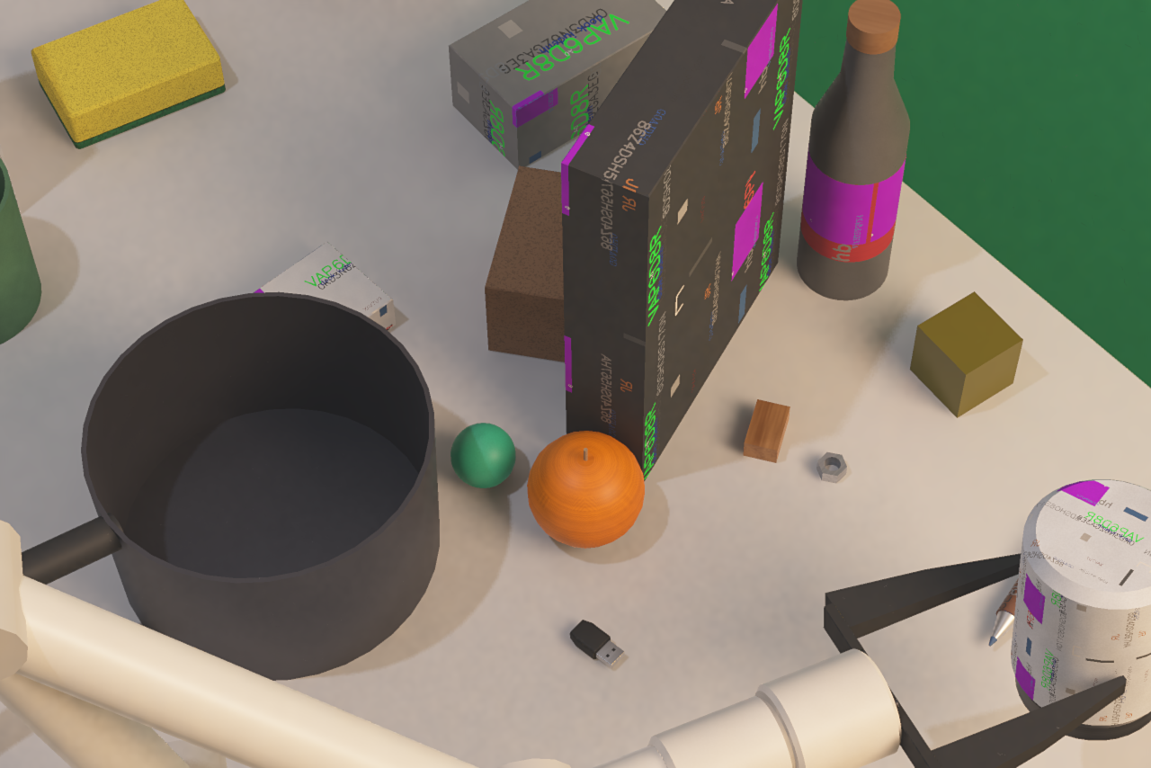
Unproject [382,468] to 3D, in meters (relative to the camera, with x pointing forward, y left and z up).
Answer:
(1.515, 0.118, -0.052)

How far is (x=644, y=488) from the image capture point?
4.810 ft

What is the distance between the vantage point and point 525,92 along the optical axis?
1.619 meters

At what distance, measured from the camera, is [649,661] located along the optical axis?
1.440 metres

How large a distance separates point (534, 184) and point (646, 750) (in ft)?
1.561

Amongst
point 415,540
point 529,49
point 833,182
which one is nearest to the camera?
point 415,540

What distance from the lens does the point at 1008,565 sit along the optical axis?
1.289 metres

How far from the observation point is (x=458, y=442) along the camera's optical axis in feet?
4.892

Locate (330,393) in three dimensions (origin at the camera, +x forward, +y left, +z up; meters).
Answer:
(1.523, 0.151, -0.006)

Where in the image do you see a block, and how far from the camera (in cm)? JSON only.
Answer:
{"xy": [966, 354], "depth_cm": 151.0}

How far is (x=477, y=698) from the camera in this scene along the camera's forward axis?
142.7 centimetres

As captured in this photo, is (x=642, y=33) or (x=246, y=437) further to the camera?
(x=642, y=33)

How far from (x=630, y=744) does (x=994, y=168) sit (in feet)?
2.816

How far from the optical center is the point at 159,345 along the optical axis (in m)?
1.451

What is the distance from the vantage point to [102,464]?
143.5 cm

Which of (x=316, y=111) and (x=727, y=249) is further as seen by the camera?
(x=316, y=111)

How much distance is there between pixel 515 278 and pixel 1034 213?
0.715 metres

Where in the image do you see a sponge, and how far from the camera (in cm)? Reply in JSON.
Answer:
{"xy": [128, 71], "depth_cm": 166.9}

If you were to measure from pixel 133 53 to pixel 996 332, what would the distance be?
613 mm
